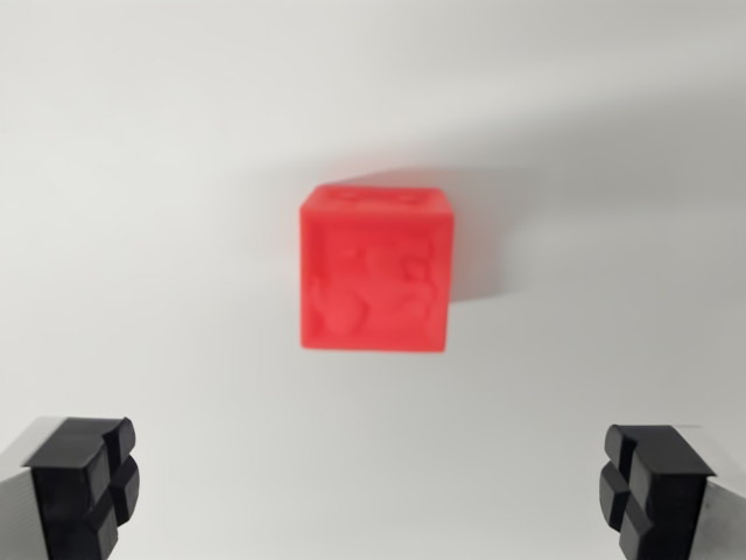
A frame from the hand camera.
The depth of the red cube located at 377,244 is 21 centimeters.
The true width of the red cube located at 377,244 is 5 centimeters.
